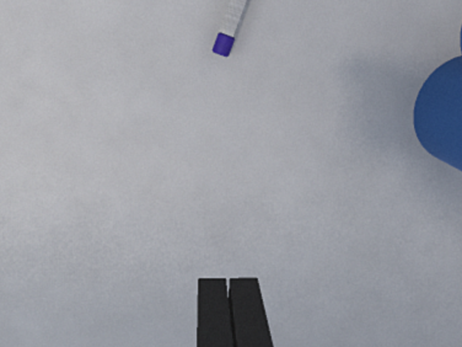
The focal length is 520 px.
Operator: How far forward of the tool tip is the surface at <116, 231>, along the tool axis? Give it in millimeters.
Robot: Estimated 169 mm.
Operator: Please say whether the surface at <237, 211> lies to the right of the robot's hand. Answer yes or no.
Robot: yes
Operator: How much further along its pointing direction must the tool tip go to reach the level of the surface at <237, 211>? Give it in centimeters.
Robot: 17.9 cm from the fingertips.
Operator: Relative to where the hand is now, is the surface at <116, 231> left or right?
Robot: I'm going with left.
